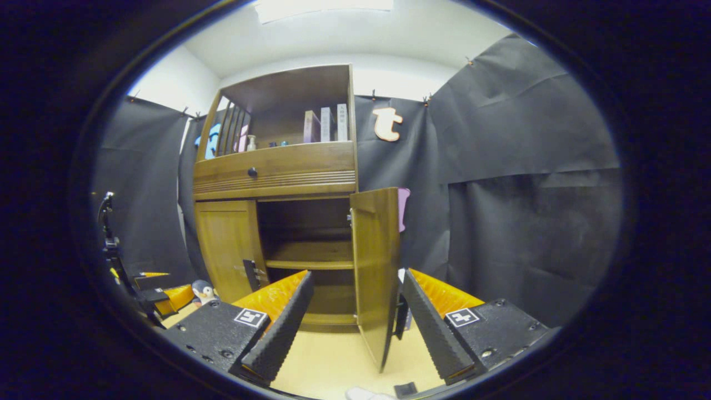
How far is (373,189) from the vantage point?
955 millimetres

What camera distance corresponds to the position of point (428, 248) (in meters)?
1.00

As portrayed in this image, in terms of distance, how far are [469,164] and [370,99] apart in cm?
75.9

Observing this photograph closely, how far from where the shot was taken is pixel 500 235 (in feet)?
1.81

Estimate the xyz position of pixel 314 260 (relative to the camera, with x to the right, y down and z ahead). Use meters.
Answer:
(-0.112, 0.167, 0.431)

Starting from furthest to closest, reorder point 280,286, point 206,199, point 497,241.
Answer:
point 497,241 → point 206,199 → point 280,286

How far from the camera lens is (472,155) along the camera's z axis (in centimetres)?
69.0

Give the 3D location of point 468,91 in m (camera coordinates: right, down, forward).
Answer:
(0.558, -0.644, 0.582)

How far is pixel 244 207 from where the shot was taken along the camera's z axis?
0.39m

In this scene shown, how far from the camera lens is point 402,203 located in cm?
99.2

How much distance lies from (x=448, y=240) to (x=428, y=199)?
0.33 m

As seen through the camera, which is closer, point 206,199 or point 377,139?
point 206,199

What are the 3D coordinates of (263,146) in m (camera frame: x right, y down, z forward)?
(-0.448, -0.310, 0.721)

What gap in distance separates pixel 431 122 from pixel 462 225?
0.78 m

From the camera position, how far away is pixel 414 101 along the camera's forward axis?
1.01 metres

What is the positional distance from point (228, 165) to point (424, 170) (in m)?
0.99

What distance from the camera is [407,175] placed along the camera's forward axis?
3.232 feet

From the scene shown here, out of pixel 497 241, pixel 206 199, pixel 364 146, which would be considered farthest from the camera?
pixel 364 146

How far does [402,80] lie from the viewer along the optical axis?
39.23 inches

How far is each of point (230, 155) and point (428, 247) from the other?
1099 mm

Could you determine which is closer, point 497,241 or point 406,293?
point 406,293

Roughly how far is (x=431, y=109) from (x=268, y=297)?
1.32 metres

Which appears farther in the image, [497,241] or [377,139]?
[377,139]
